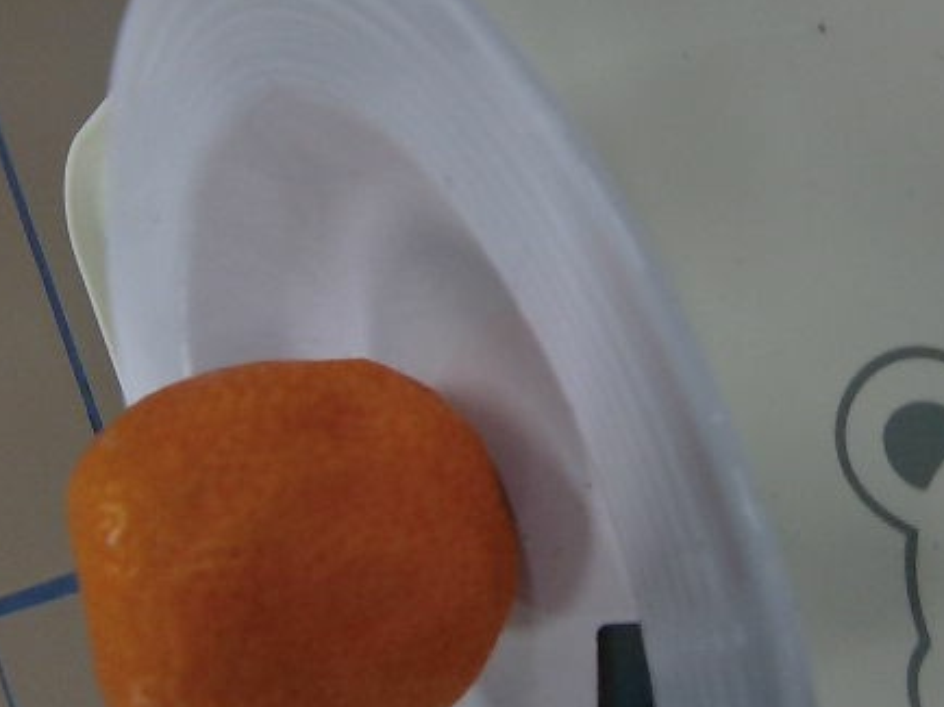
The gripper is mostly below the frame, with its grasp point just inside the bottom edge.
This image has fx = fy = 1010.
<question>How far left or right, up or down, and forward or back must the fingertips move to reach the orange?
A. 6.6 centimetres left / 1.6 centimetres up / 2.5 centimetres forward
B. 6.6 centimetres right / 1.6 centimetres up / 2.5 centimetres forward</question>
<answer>A. 6.6 centimetres left / 1.6 centimetres up / 2.5 centimetres forward</answer>
